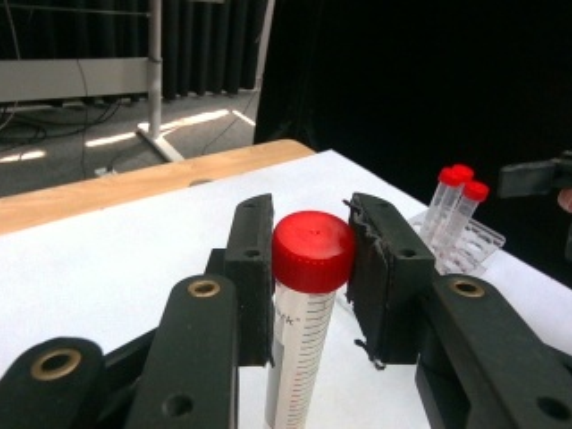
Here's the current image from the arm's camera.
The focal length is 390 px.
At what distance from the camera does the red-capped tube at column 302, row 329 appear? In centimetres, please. Somewhere near 9.5 cm.
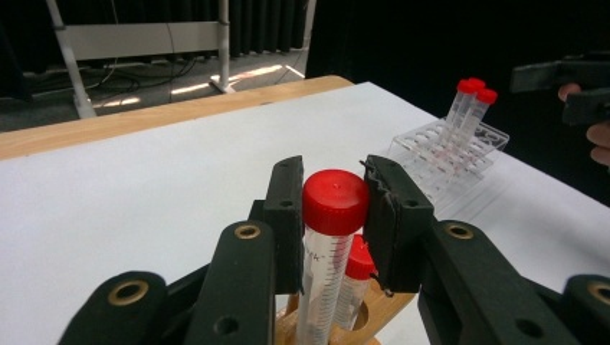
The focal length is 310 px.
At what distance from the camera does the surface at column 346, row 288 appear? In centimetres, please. Somewhere near 15.3 cm.
